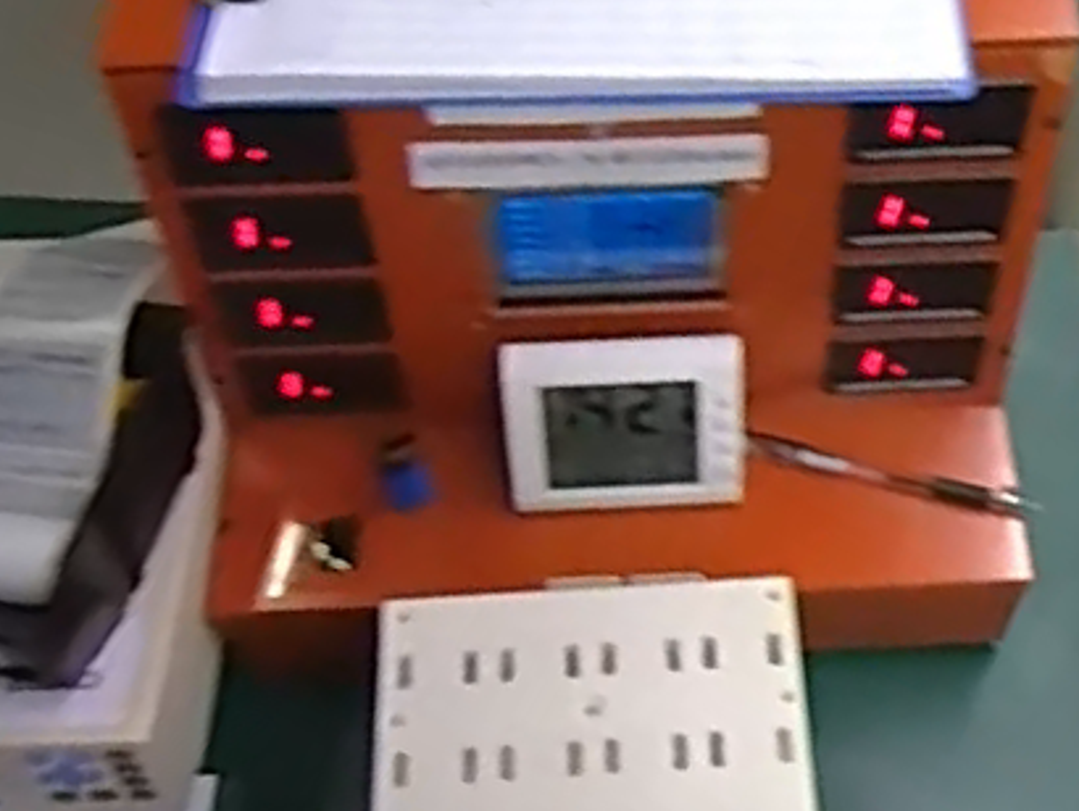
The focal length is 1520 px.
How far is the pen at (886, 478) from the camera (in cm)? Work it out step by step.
Edges: (751, 447), (1028, 509)
Real span across the line of sight ≈ 14.2 cm
Span in pixels = √((1028 - 751)² + (509 - 447)²) = 284 px
Depth = focal length · real span / span in pixels = 1520 · 14.2 / 284 = 76.0 cm
